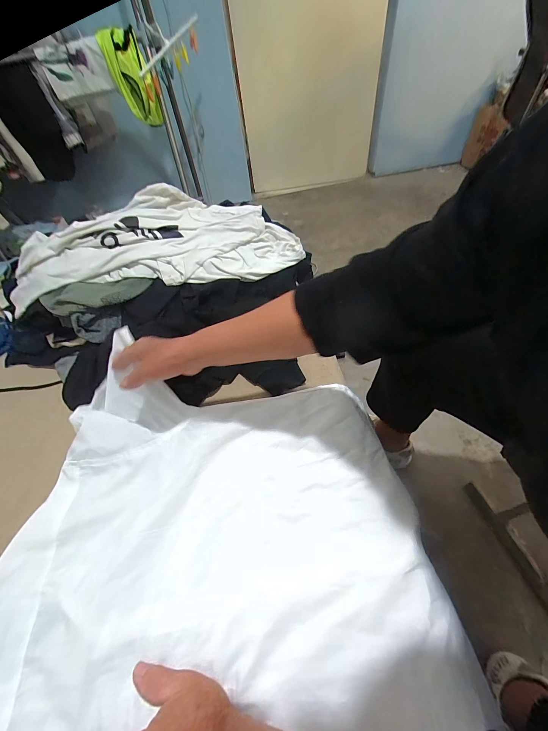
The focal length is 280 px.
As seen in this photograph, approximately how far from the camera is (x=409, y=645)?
305mm

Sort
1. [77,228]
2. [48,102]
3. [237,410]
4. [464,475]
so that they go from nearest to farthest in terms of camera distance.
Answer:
[237,410]
[77,228]
[464,475]
[48,102]

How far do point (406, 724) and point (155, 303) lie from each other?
0.674 m

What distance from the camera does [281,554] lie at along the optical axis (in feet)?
1.201

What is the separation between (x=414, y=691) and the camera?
288 millimetres

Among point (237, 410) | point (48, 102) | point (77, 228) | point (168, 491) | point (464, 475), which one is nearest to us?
point (168, 491)

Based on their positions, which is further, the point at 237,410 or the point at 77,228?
the point at 77,228

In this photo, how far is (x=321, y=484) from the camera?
42.0 centimetres

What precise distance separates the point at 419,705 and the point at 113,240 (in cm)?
81.9

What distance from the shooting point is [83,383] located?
528 mm

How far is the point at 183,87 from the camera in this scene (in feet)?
3.642

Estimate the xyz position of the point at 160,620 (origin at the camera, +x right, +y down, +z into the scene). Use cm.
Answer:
(-13.4, 30.1, 33.0)

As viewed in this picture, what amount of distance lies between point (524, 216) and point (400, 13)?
2.134 metres

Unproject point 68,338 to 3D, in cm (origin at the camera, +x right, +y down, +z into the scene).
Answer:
(-43.3, -5.6, 58.9)

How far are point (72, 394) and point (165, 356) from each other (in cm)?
28.3

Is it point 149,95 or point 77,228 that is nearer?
point 77,228

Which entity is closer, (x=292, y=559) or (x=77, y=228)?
(x=292, y=559)

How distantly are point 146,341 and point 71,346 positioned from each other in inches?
11.63

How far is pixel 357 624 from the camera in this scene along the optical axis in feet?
1.034

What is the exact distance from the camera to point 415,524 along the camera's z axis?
38.0 centimetres

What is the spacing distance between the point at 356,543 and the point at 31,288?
75.9 cm

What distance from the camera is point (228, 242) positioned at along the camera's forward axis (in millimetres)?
647

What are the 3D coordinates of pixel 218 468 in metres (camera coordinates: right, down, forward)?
(-0.088, 0.163, 0.445)
